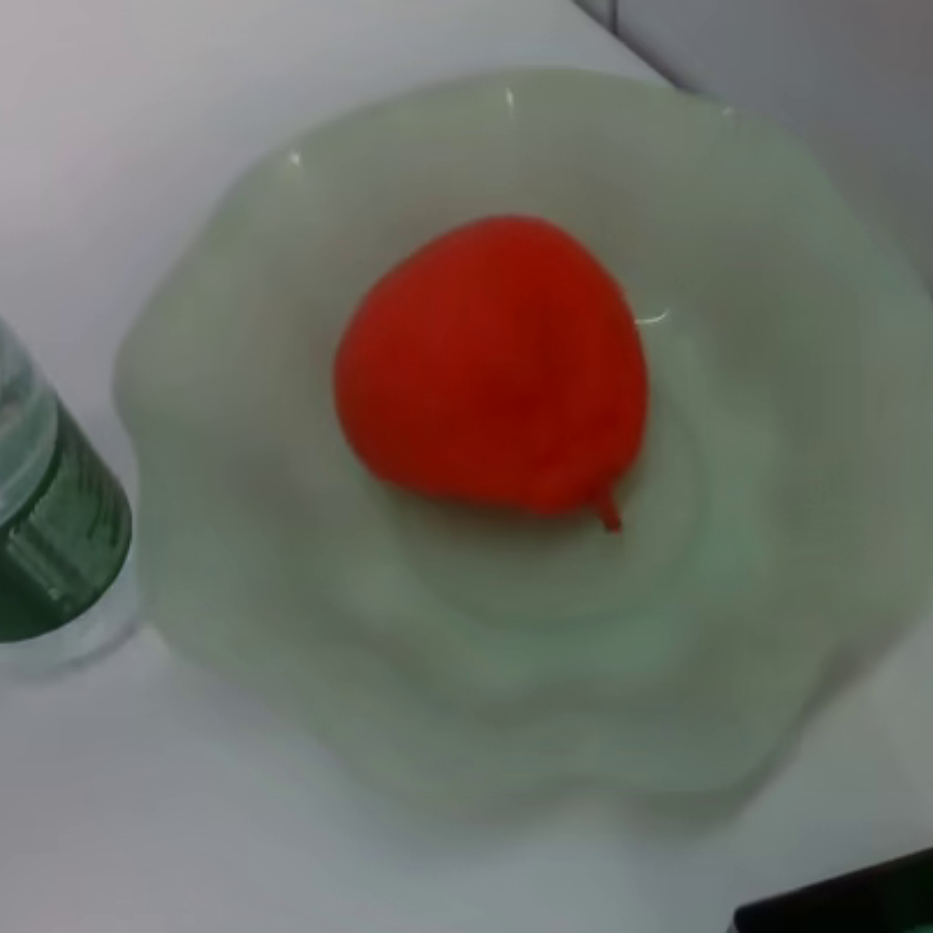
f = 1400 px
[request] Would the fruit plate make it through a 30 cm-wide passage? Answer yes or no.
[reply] Yes
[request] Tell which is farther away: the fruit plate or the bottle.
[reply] the fruit plate
